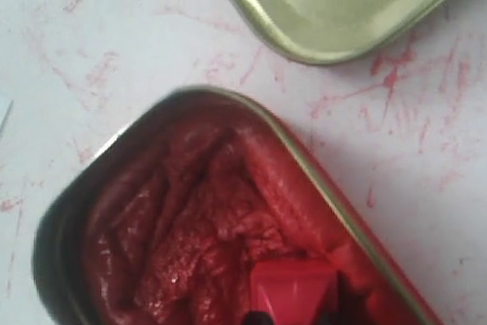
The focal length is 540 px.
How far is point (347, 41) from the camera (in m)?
0.142
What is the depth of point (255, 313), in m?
0.116
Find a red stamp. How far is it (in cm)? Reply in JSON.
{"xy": [292, 290], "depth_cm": 11.0}
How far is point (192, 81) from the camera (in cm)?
15.9
